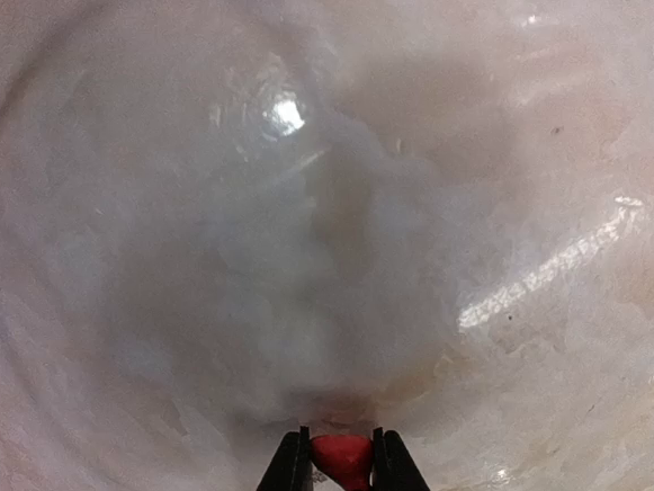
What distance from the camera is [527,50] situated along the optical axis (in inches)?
2.84

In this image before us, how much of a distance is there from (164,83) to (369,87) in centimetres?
4.5

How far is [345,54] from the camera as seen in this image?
0.248 feet

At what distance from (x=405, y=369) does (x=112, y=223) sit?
8.1 cm

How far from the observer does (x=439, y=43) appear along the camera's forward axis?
7.4 centimetres

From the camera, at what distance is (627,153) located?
7.6 centimetres

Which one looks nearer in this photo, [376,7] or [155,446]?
[376,7]

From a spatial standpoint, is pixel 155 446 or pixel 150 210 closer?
pixel 150 210

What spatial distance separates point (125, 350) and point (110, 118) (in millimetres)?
62

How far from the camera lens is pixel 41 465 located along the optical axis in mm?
120

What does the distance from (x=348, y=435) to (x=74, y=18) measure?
0.13m

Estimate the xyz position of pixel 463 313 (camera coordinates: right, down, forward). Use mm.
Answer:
(32, 16, 89)

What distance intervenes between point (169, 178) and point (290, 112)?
0.03 meters

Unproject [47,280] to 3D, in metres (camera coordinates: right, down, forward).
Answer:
(-0.080, 0.010, 0.095)

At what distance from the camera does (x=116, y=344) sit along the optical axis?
0.322 feet

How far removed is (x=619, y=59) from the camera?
0.07 metres

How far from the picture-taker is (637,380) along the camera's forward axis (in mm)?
92

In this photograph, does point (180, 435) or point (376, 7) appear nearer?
point (376, 7)

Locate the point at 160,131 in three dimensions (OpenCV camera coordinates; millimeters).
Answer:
(-38, -26, 82)

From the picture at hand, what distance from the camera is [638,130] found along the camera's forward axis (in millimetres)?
74

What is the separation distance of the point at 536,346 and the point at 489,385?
0.053 ft
